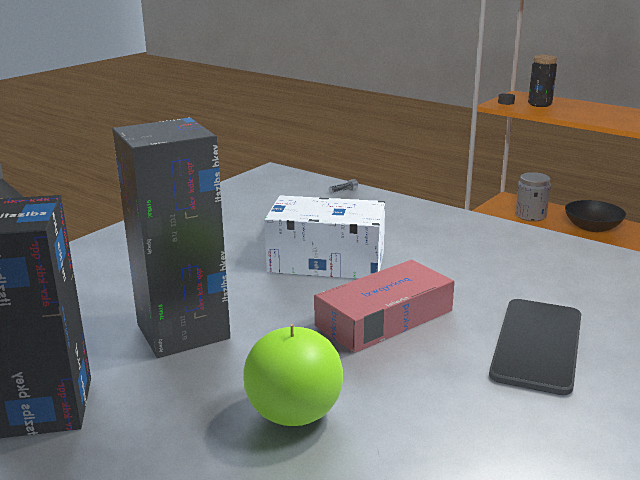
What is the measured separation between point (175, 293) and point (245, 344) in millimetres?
87

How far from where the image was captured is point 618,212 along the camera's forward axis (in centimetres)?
197.2

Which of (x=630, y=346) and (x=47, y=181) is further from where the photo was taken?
(x=47, y=181)

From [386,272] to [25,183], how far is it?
2881mm

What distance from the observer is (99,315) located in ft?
2.474

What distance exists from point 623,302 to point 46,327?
56.8 centimetres

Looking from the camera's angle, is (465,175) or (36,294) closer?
(36,294)

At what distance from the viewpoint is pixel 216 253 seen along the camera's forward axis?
66.9cm

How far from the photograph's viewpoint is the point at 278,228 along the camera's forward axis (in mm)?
813

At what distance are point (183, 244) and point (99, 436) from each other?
0.574 ft

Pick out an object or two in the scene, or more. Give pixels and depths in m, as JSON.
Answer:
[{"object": "phone", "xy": [537, 347], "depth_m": 0.678}]

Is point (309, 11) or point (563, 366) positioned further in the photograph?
point (309, 11)

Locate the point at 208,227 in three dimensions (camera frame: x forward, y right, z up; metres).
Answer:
(0.655, -0.100, 0.011)

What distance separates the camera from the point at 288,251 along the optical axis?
2.700 feet

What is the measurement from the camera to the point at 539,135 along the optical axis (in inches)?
152.81

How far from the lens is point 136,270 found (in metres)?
0.683

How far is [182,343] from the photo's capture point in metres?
0.687

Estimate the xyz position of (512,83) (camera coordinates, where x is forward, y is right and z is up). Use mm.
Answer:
(2085, 547, 445)
